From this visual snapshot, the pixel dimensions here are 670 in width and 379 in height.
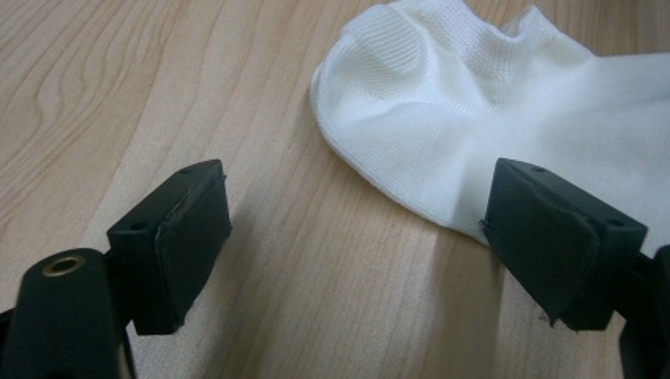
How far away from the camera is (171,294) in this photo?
0.203 feet

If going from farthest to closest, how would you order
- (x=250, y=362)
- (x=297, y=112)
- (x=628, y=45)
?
(x=628, y=45), (x=297, y=112), (x=250, y=362)

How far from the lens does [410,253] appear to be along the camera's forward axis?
0.100 metres

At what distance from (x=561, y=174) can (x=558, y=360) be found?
50 millimetres

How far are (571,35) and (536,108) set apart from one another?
2.62 inches

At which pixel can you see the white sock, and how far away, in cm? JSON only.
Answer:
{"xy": [474, 111], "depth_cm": 10.3}

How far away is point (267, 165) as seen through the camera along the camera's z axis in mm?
111

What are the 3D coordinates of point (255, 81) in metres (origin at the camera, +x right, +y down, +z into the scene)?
(-0.029, -0.040, 0.125)

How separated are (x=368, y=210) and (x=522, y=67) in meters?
0.065

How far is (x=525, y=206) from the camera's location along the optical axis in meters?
0.073

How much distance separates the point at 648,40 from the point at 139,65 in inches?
8.04

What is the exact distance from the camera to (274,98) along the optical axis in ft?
0.401

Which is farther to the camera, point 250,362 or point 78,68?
point 78,68

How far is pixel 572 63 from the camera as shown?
108 millimetres

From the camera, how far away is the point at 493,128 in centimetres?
10.1

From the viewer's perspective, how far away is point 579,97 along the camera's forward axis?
10.3 cm

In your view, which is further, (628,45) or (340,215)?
(628,45)

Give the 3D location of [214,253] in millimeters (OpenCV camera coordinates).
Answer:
(-28, 15, 79)
